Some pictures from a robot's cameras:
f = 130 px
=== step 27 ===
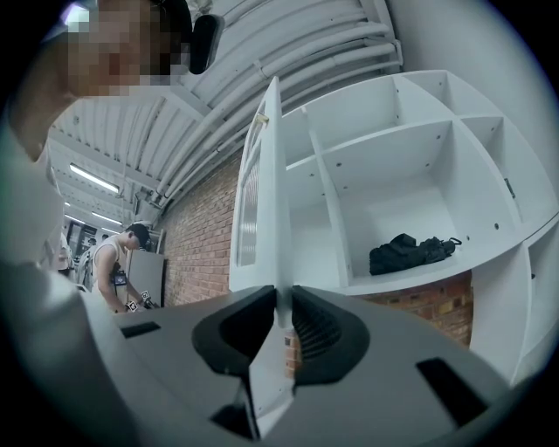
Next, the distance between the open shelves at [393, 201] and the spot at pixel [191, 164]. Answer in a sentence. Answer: The real-world distance between the open shelves at [393, 201] and the spot at pixel [191, 164] is approximately 1.889m.
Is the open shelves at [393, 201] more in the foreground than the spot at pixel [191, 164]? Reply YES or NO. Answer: YES
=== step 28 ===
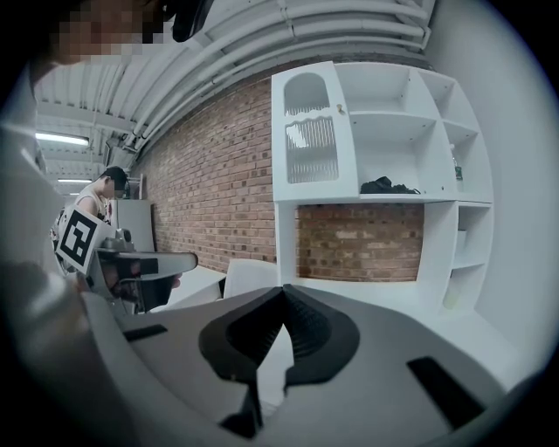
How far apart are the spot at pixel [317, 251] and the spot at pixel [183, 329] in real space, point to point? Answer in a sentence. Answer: Taking depth into account, the spot at pixel [317, 251] and the spot at pixel [183, 329] are 0.778m apart.
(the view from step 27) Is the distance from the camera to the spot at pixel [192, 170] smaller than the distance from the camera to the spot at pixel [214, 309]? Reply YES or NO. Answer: NO
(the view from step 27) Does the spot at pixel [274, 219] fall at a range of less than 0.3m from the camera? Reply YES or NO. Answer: YES
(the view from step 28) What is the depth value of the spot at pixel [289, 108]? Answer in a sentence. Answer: Looking through the camera, the spot at pixel [289, 108] is about 0.442m away.
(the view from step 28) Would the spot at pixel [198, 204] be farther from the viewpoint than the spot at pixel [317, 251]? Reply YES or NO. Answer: YES
